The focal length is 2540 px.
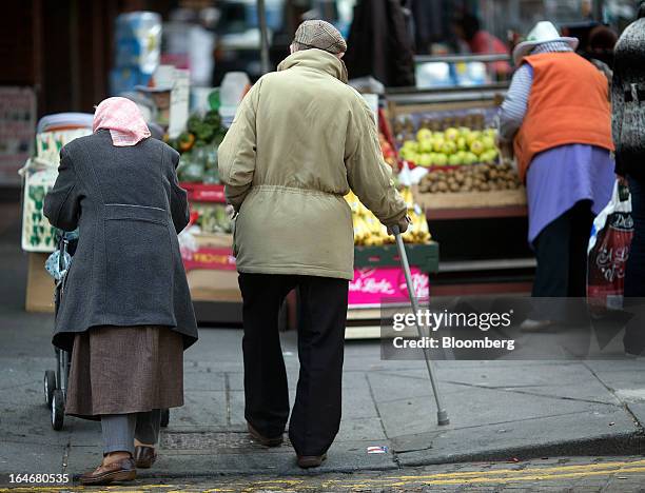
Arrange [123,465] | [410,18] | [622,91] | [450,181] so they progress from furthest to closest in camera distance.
[410,18]
[450,181]
[622,91]
[123,465]

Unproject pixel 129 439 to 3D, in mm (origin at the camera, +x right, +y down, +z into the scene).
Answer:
(-805, 805, 10555)

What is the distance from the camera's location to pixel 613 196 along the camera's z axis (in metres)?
15.5

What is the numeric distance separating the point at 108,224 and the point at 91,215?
10 centimetres

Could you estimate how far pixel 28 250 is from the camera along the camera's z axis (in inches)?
644

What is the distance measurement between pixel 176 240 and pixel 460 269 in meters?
7.28

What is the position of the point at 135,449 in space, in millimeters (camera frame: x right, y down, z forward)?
(-815, 884, 11055)

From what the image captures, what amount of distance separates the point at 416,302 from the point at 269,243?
1.47 metres

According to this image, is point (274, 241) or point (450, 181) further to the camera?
point (450, 181)

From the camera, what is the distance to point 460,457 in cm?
1147

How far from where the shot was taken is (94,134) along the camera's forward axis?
420 inches

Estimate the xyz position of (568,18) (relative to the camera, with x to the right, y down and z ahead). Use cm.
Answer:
(377, -350, 3887)

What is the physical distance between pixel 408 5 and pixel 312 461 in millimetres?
12402

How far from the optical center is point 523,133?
1628cm

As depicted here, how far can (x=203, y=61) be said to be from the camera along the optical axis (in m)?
38.2

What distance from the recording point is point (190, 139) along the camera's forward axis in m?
17.2

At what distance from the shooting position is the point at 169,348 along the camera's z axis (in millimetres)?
10812

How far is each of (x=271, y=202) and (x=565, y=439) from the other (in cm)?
180

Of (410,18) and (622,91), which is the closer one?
(622,91)

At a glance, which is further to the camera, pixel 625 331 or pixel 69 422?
pixel 625 331

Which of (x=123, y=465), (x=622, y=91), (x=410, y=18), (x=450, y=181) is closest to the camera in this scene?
(x=123, y=465)

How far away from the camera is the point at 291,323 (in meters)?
16.7

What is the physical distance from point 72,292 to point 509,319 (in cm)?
593
